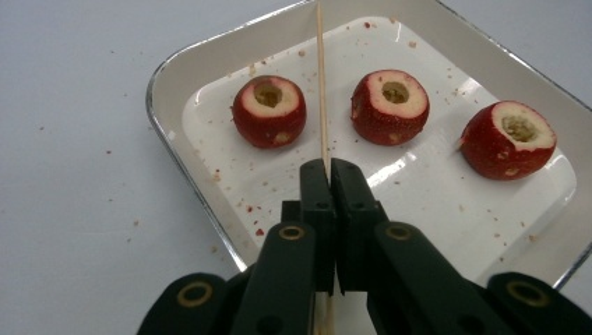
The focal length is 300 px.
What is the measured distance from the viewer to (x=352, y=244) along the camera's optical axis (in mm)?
73

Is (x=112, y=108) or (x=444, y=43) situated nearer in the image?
(x=112, y=108)

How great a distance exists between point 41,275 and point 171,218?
0.044 m

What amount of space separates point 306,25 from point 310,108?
1.90 inches

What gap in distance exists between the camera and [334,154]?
0.125 m

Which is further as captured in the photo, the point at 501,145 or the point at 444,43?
the point at 444,43

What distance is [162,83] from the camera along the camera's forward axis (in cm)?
12.1

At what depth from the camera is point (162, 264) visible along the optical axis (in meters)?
0.103

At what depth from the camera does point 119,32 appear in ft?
0.514

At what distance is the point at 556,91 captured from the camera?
129mm

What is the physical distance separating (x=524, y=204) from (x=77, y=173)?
6.99 inches

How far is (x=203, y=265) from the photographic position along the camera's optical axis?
0.341 feet

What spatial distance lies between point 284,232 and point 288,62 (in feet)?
0.345

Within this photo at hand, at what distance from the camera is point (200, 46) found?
129 mm

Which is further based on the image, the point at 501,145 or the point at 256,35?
the point at 256,35

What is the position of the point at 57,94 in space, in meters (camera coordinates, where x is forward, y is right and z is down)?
(0.135, -0.107, -0.033)

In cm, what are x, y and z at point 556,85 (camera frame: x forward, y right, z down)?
(13.0, 11.3, -3.5)
